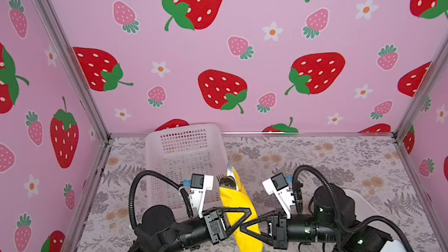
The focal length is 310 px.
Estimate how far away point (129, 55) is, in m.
1.017
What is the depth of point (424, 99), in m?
1.124
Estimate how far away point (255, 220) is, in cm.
65.5
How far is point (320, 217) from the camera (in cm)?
57.1
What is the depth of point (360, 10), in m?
0.914
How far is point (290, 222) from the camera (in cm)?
62.0
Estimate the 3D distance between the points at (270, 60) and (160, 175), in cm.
60.8
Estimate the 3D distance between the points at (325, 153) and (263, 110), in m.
0.289
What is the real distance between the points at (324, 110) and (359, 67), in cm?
20.2
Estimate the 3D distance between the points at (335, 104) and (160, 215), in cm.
86.0
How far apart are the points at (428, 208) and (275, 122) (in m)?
0.631
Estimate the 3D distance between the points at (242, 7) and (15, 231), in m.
0.861
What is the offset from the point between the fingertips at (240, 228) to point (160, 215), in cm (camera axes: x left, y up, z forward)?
14.8, 4.4, -10.1
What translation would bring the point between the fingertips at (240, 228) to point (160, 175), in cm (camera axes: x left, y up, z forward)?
16.5, 11.4, -3.2
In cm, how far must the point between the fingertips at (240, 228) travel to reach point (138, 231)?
21.8
